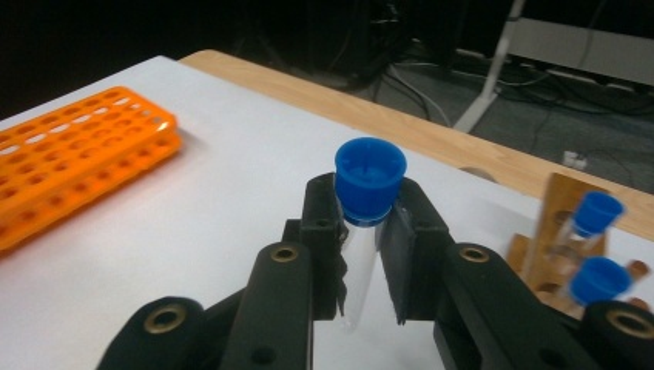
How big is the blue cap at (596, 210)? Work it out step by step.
Real size ~ 2.2 cm
Endpoints: (577, 230), (612, 196)
Size in pixels = sqrt((612 - 577)**2 + (230 - 196)**2) = 49 px
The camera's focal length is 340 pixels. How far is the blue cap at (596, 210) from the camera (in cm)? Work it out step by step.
Distance from the camera = focal length * real size / size in pixels = 340 * 2.2 / 49 = 15.3 cm
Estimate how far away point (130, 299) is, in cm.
25.9
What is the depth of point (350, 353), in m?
0.229
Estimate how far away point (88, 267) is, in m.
0.280
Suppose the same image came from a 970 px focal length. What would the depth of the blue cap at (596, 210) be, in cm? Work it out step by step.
Distance from the camera = focal length * real size / size in pixels = 970 * 2.2 / 49 = 43.6 cm
